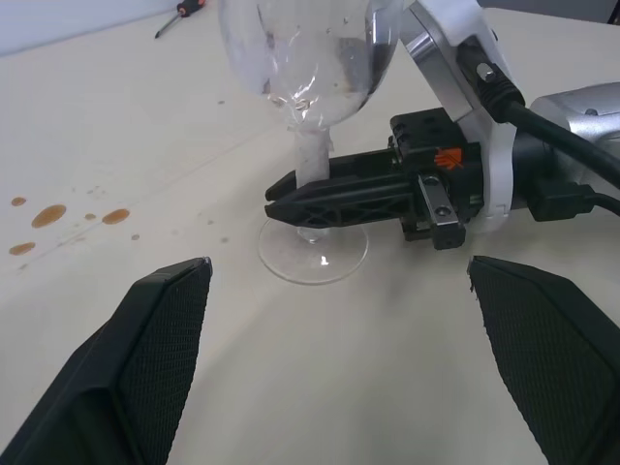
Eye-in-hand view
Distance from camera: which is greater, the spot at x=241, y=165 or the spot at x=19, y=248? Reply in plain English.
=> That would be the spot at x=241, y=165.
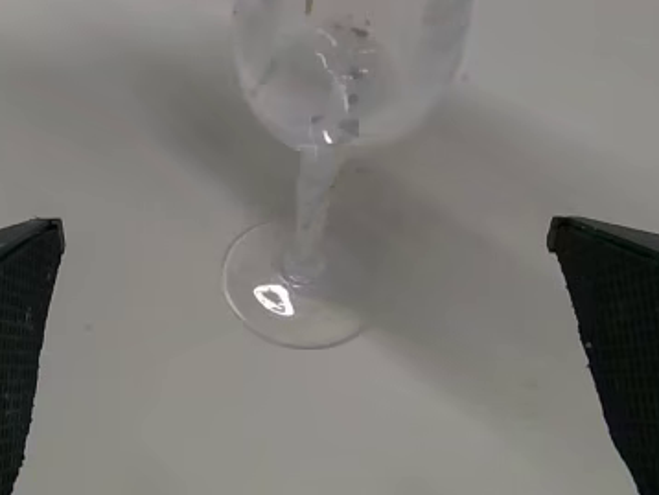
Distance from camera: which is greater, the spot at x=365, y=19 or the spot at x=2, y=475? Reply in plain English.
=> That would be the spot at x=365, y=19.
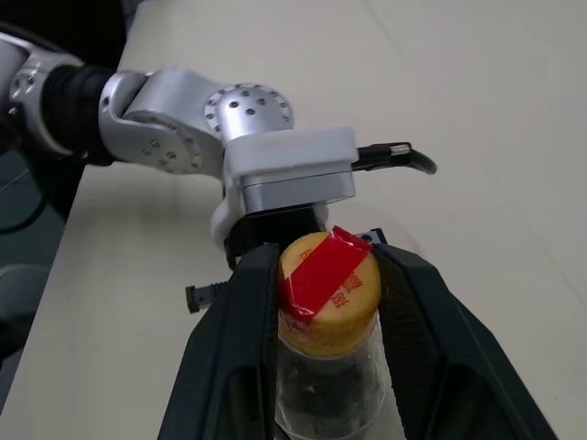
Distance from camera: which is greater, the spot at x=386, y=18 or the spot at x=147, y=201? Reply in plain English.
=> That would be the spot at x=386, y=18.
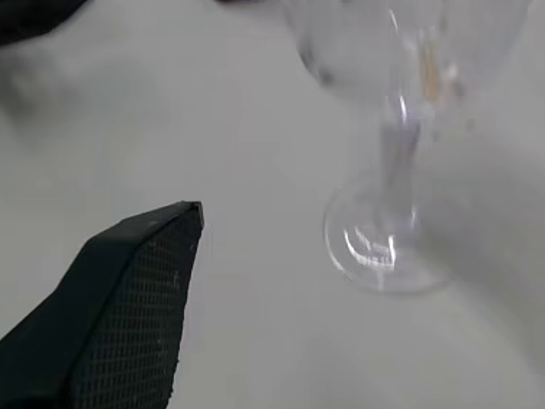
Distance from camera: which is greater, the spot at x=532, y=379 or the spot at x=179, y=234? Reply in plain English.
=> That would be the spot at x=532, y=379.
